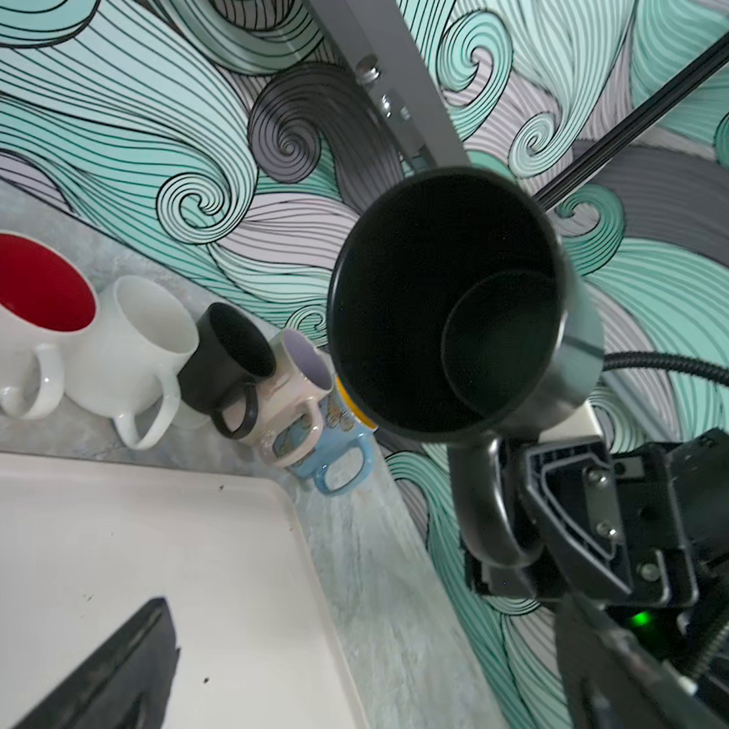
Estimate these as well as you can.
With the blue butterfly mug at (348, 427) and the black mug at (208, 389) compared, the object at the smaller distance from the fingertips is the black mug.
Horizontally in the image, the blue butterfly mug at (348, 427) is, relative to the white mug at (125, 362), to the right.
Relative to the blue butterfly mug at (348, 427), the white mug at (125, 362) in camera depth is closer.
